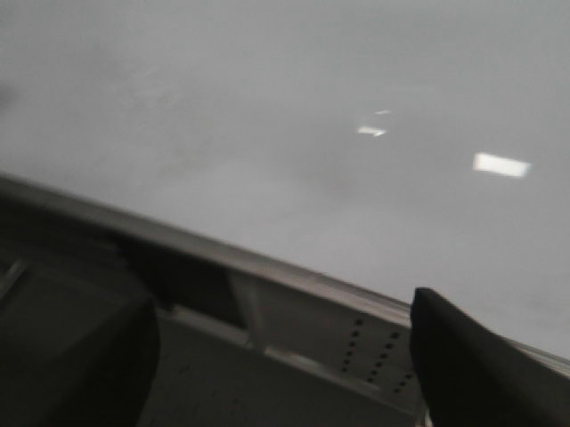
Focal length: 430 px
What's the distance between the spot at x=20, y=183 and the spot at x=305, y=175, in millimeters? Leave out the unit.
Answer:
252
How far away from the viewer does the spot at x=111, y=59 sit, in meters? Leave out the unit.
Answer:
0.330
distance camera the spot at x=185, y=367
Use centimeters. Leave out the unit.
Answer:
102.3
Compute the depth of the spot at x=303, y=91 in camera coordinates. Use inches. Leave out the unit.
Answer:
11.8
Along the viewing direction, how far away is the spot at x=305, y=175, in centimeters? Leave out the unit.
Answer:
31.3
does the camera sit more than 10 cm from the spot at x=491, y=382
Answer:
Nope.
